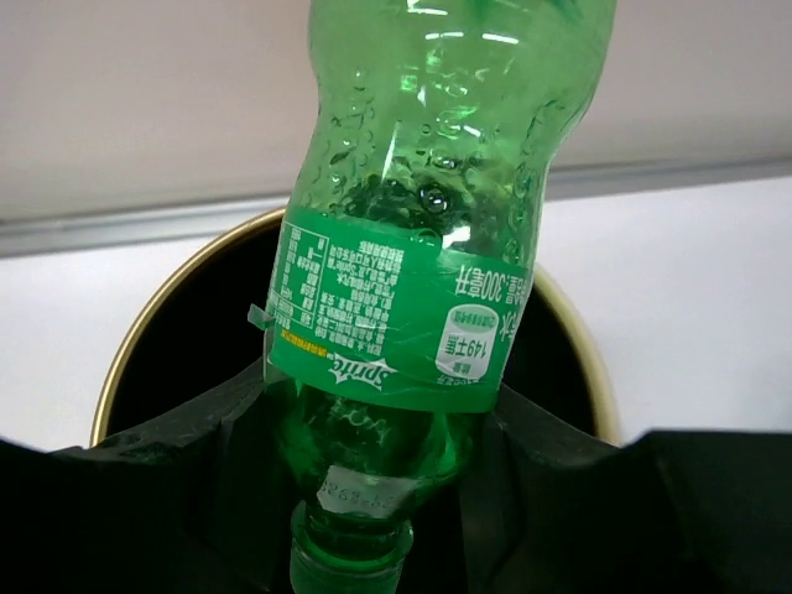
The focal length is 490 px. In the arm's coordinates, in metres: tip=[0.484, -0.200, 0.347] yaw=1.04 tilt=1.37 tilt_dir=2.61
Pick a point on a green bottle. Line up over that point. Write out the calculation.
Green bottle: at (421, 234)
Going straight down, the gripper lands at: (376, 355)
Offset right in the image ≈ 0.009 m
Offset up in the image ≈ -0.007 m (as if seen from straight overhead; perspective puts the point's pixel above the landing spot)
Image right, in the arm's axes = (cos(yaw), sin(yaw)) = (cos(1.04), sin(1.04)) = (0.506, 0.862)
Image up, in the arm's axes = (-sin(yaw), cos(yaw)) = (-0.862, 0.506)
Move = offset right · image right + offset up · image up = 0.009 · (0.506, 0.862) + (-0.007) · (-0.862, 0.506) = (0.011, 0.004) m
Goal = tip + move = (0.484, -0.200) + (0.011, 0.004) = (0.495, -0.196) m
Length of the move = √(0.011² + 0.004²) = 0.012 m
Lined up before moving (within 0.02 m)? 0.012 < 0.02, so yes
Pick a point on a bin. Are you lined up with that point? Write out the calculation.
Bin: at (130, 370)
Going straight down, the gripper lands at: (376, 355)
Offset right in the image ≈ -0.113 m
Offset up in the image ≈ 0.018 m (as if seen from straight overhead; perspective puts the point's pixel below the landing spot)
Image right, in the arm's axes = (cos(yaw), sin(yaw)) = (cos(1.04), sin(1.04)) = (0.506, 0.862)
Image up, in the arm's axes = (-sin(yaw), cos(yaw)) = (-0.862, 0.506)
Move = offset right · image right + offset up · image up = -0.113 · (0.506, 0.862) + 0.018 · (-0.862, 0.506) = (-0.073, -0.088) m
Goal = tip + move = (0.484, -0.200) + (-0.073, -0.088) = (0.411, -0.288) m
Length of the move = √((-0.073)² + (-0.088)²) = 0.114 m
Lined up (within 0.02 m)? 0.114 ≥ 0.02, so no
